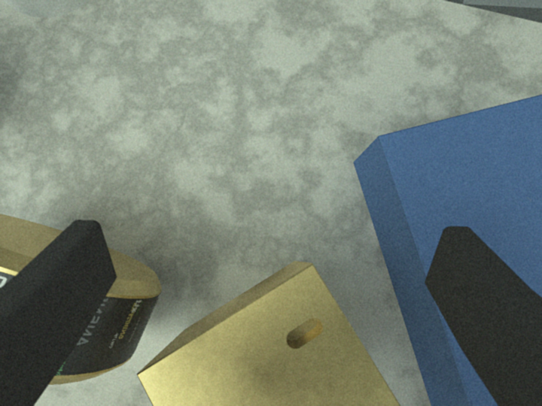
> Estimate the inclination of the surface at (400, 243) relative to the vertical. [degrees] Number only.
0
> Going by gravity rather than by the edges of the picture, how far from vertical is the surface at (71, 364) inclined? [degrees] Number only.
40
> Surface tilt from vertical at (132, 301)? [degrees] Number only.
20
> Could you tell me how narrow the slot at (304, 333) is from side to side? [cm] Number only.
0.6
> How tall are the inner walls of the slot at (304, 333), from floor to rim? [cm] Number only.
1.1
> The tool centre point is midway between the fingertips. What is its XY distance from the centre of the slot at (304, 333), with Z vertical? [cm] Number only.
2.8
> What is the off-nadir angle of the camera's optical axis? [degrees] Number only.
10
